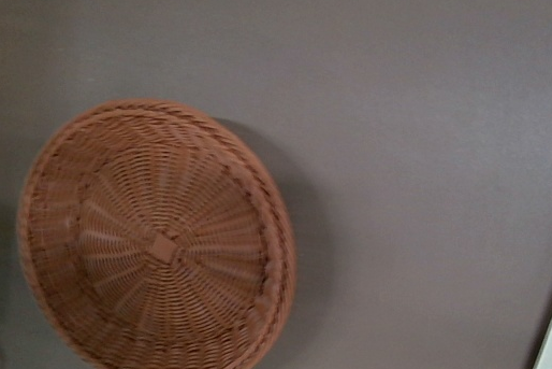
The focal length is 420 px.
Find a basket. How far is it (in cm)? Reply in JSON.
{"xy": [155, 232], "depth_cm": 43.6}
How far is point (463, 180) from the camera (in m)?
0.384
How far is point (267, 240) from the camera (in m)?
0.410
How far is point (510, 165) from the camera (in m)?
0.373
